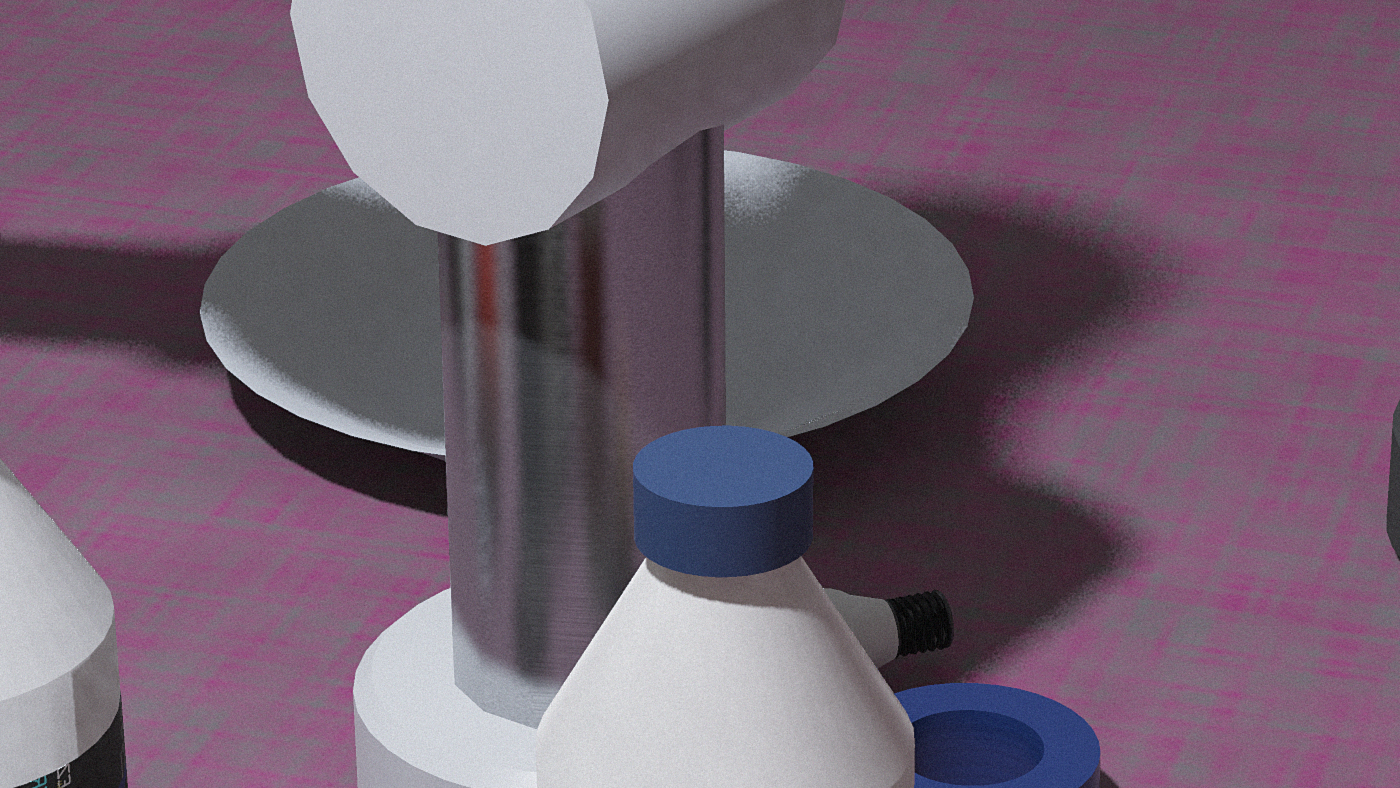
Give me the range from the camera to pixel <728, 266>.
1225 mm.
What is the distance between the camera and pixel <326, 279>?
1205 mm.
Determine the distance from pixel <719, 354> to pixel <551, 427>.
40 mm.
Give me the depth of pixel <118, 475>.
1132 mm.
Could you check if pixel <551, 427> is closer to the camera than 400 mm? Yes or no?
No.
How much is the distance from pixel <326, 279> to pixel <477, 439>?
287 mm.
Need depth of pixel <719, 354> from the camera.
932 mm.
